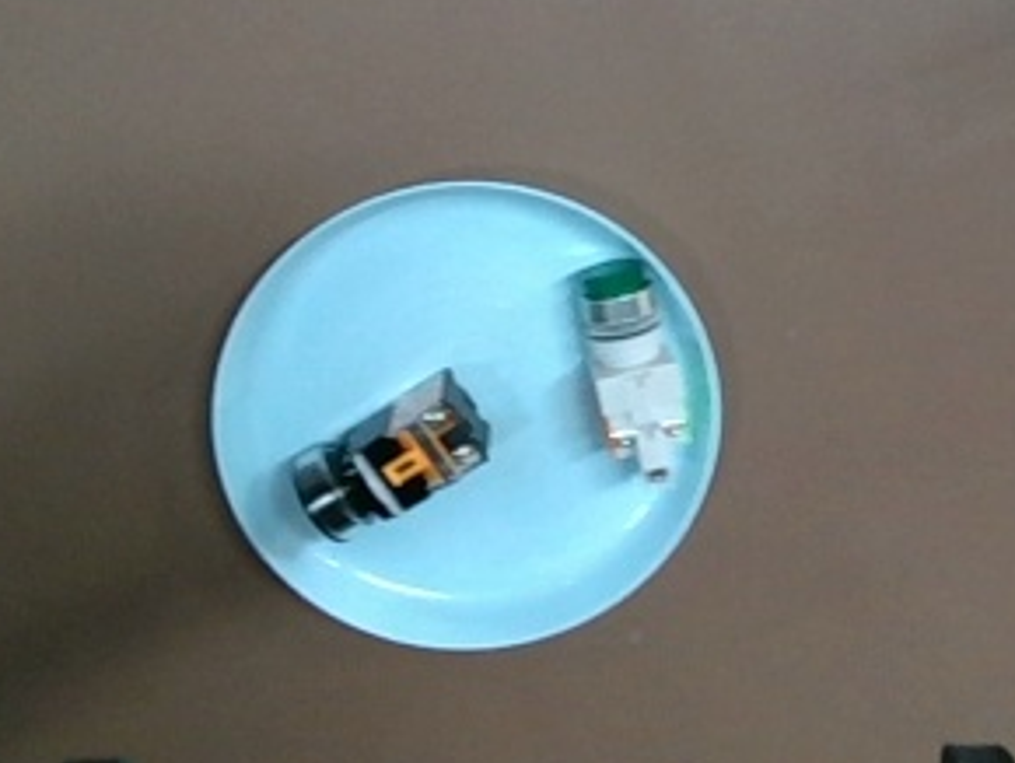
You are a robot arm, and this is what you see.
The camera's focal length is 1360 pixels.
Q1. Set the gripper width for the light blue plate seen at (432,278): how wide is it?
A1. Close to 0.186 m.

